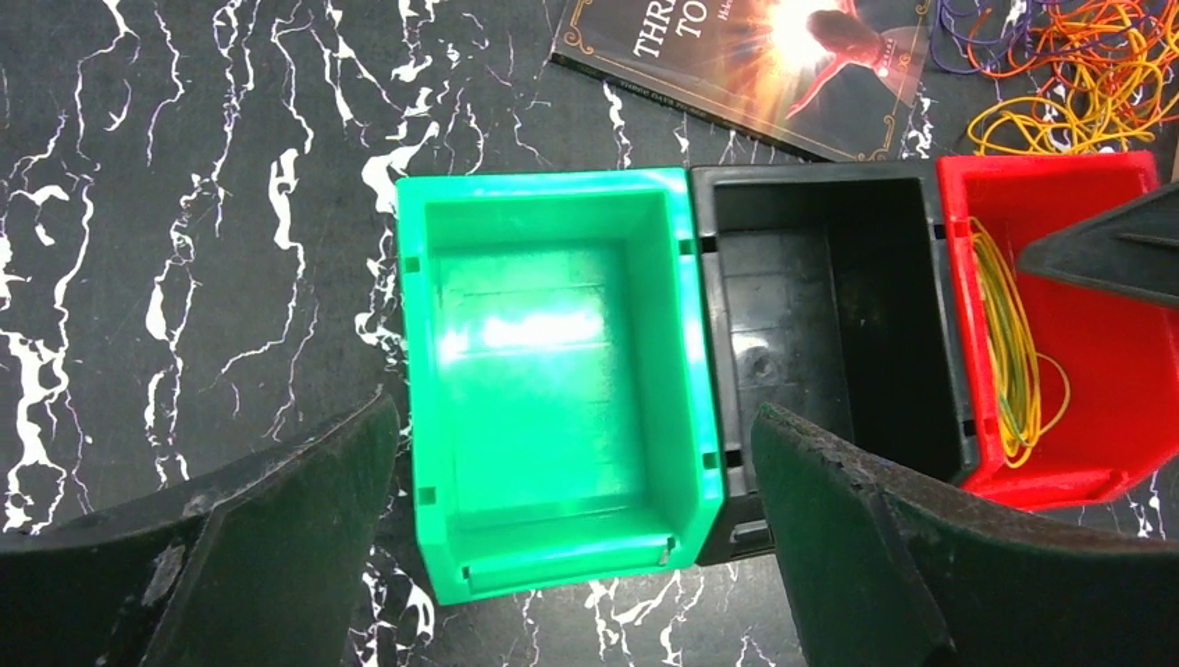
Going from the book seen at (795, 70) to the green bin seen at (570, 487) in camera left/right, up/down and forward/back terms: 130mm left, 231mm down and 38mm back.
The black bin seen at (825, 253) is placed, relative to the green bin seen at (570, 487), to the right in this shot.
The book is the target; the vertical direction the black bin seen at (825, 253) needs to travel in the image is up.
